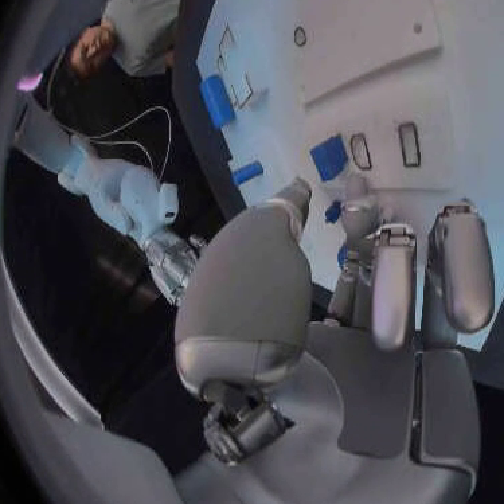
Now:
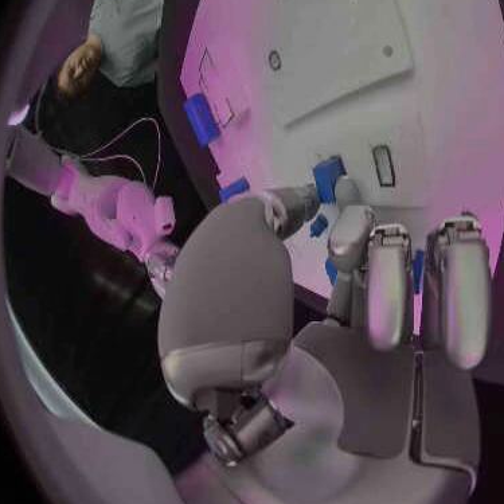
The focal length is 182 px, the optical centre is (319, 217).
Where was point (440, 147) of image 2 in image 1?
[466, 128]
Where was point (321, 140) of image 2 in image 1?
[344, 118]
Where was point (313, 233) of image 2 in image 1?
[329, 219]
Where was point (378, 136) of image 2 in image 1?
[404, 114]
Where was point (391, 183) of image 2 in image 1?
[416, 163]
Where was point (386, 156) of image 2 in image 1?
[412, 135]
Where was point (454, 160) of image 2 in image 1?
[480, 142]
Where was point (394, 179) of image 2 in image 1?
[419, 159]
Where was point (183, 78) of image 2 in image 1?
[200, 60]
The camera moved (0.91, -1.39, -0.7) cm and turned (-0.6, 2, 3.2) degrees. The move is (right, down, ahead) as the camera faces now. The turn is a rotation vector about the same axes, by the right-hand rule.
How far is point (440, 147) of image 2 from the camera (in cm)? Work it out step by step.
In image 1: (466, 128)
Lens distortion: too large to triangulate
Estimated depth ≈ 9.0 cm
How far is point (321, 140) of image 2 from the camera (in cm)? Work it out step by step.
In image 1: (344, 118)
Lens distortion: too large to triangulate
Estimated depth ≈ 13.6 cm
